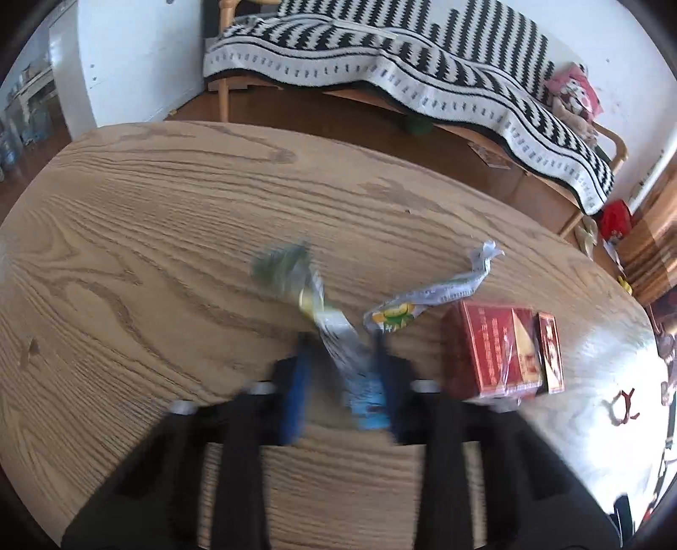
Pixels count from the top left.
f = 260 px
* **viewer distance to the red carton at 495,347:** 12 centimetres
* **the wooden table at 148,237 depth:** 15 centimetres
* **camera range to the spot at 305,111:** 108 centimetres
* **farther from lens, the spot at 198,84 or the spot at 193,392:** the spot at 198,84
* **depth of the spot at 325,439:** 11 centimetres
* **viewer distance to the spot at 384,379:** 9 centimetres
